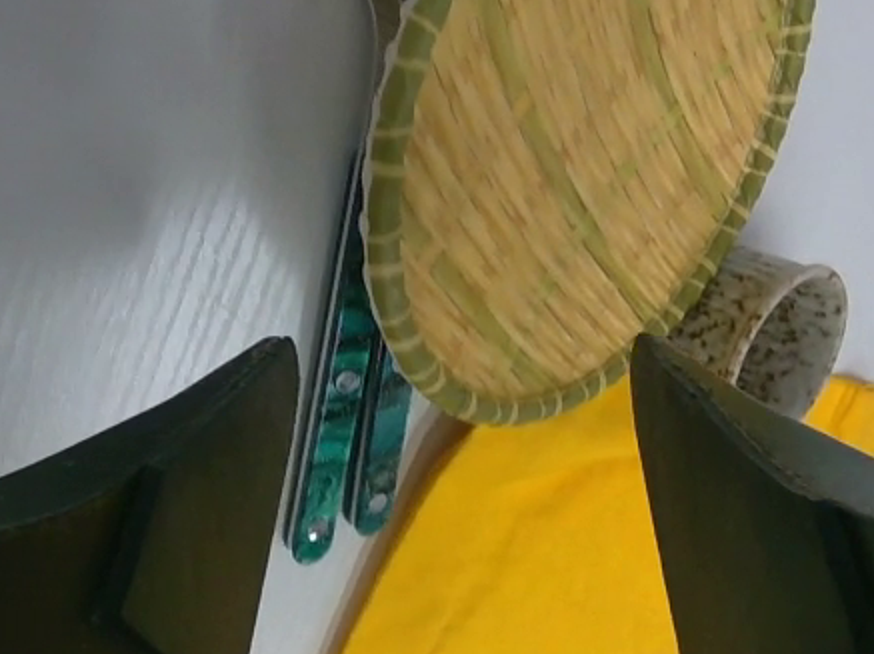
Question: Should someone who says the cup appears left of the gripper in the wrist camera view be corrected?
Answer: Yes.

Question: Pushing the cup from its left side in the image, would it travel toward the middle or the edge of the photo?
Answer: The edge.

